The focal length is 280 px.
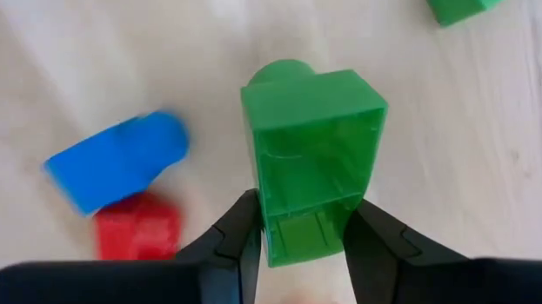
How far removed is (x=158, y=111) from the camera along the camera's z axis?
0.455ft

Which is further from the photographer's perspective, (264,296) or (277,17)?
(264,296)

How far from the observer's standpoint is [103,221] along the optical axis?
0.139 m

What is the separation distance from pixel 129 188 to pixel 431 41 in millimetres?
164

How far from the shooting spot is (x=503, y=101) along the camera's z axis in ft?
0.481

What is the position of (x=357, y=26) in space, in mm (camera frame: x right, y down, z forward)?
(43, -62, 137)

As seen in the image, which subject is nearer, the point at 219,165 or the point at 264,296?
the point at 219,165

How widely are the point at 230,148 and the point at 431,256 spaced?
0.388ft

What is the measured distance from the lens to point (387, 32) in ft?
0.451

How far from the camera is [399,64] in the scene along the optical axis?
0.466 ft

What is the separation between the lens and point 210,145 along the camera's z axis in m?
0.159

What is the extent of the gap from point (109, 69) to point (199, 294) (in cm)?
14.5

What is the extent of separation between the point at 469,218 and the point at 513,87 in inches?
3.15

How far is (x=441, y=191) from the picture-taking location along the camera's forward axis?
0.165 m

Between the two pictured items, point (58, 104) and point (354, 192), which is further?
point (58, 104)

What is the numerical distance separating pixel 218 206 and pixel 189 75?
0.256 ft

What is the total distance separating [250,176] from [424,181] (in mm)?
102

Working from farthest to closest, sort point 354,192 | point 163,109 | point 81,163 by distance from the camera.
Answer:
point 163,109
point 81,163
point 354,192

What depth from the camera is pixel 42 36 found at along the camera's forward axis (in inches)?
5.59

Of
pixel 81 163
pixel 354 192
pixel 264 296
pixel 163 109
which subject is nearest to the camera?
pixel 354 192

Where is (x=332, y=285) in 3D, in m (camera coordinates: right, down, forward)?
(0.042, 0.091, 0.190)

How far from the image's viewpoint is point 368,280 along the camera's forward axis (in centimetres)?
7.8

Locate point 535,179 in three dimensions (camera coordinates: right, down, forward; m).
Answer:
(0.156, 0.016, 0.161)
